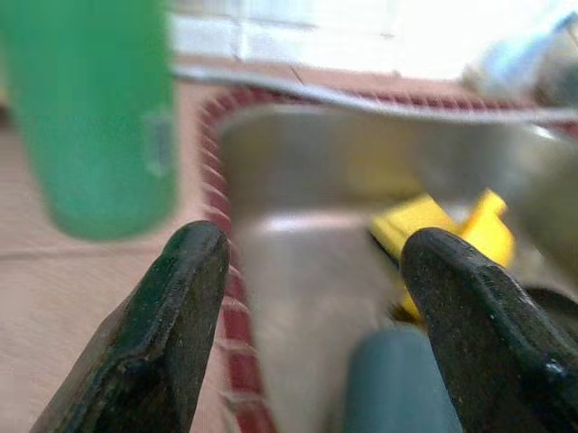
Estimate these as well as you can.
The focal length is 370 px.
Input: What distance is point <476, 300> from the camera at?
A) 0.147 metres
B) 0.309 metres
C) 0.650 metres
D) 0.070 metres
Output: D)
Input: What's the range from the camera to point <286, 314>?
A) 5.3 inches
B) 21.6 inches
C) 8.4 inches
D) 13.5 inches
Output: D)
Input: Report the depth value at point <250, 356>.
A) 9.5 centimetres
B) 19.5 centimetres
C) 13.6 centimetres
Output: C)
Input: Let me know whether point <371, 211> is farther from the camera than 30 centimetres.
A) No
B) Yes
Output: B)
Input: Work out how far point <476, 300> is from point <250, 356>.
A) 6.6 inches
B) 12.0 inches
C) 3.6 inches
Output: C)
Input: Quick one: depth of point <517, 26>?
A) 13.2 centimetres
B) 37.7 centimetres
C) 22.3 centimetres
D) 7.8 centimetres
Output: B)
